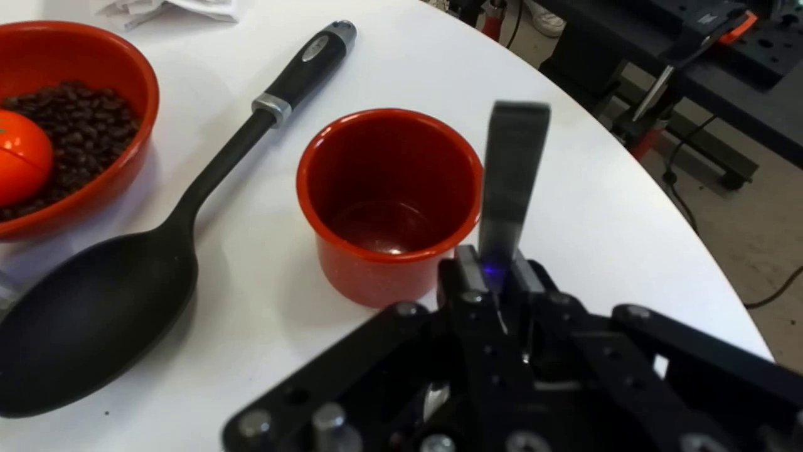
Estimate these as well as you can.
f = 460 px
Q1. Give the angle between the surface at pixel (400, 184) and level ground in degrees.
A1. 89°

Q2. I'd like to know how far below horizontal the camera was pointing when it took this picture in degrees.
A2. 60°

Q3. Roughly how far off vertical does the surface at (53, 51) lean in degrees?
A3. 14°

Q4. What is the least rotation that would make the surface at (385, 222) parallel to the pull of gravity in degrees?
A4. 85°

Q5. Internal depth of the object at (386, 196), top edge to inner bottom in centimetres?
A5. 8cm

